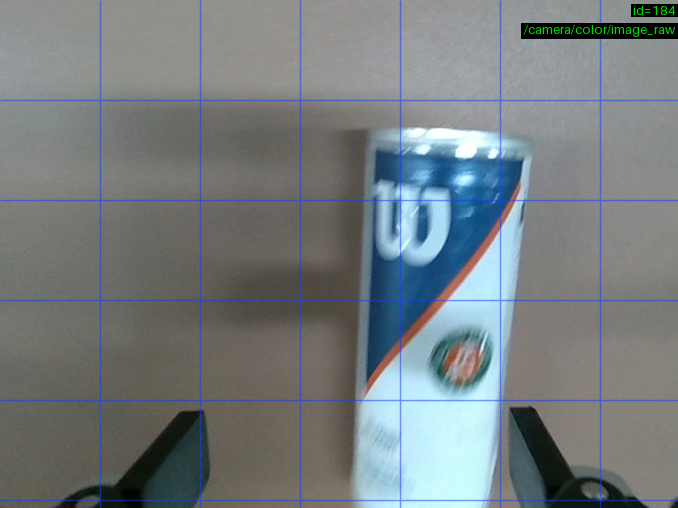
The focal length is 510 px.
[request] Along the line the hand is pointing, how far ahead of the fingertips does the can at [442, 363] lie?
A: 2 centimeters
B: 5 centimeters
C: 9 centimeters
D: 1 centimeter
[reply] B
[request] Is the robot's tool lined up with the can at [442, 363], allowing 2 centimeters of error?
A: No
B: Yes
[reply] A
